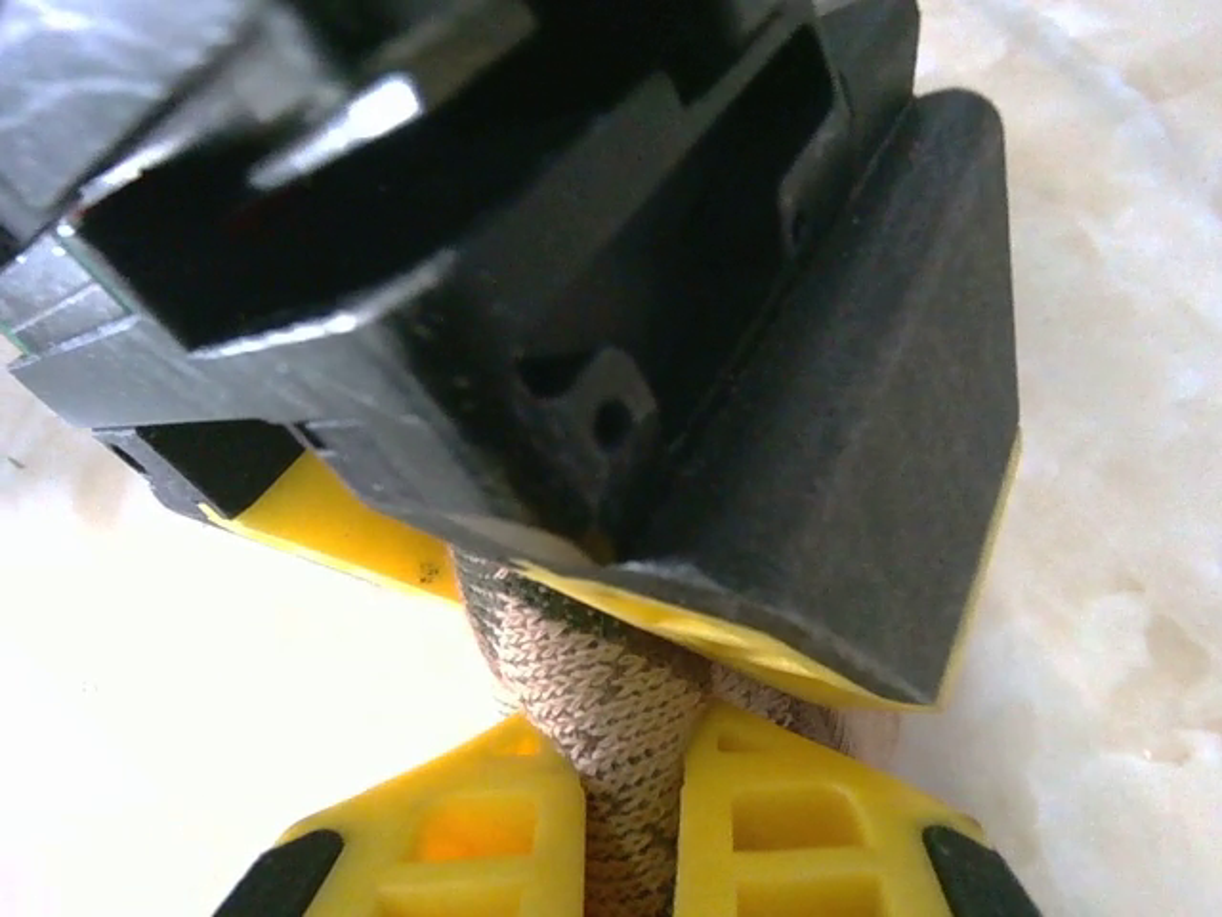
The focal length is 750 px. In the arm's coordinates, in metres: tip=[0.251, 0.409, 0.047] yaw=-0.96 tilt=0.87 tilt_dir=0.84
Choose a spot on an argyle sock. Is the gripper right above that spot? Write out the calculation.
Argyle sock: pixel (623, 736)
Going straight down, the gripper lands at: (673, 756)
Offset right in the picture ≈ 0.006 m (as if seen from straight overhead; perspective puts the point's pixel left of the landing spot)
Offset up in the picture ≈ 0.000 m
Picture right, in the arm's axes = (cos(yaw), sin(yaw)) = (cos(-0.96), sin(-0.96)) = (0.574, -0.819)
Picture up, in the arm's axes = (-sin(yaw), cos(yaw)) = (0.819, 0.574)
Move = offset right × picture right + offset up × picture up = 0.006 × (0.574, -0.819) + 0.000 × (0.819, 0.574) = (0.003, -0.005) m
New position = tip + move = (0.251, 0.409) + (0.003, -0.005) = (0.254, 0.404) m
Distance to move = √(0.003² + (-0.005)²) = 0.006 m
Lined up (within 0.02 m)? 0.006 < 0.02, so yes
